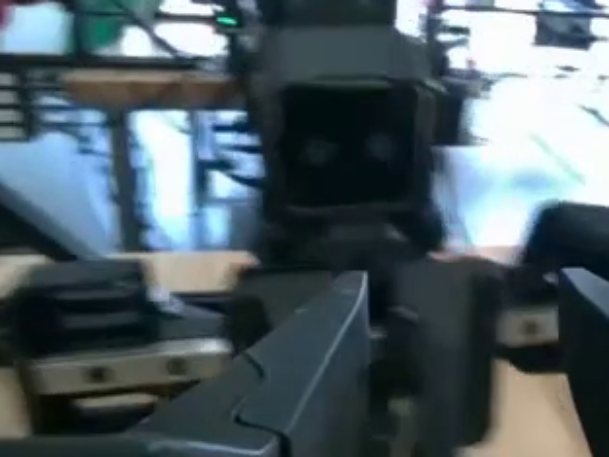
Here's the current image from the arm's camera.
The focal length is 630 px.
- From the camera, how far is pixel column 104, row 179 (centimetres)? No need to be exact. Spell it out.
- one hundred sixty-six centimetres
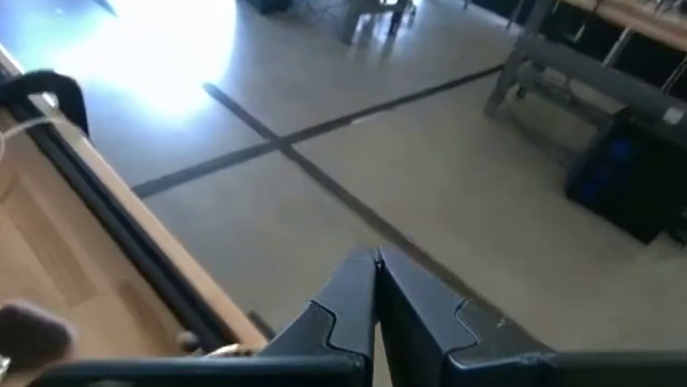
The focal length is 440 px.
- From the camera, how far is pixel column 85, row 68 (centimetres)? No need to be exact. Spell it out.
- two hundred nine centimetres
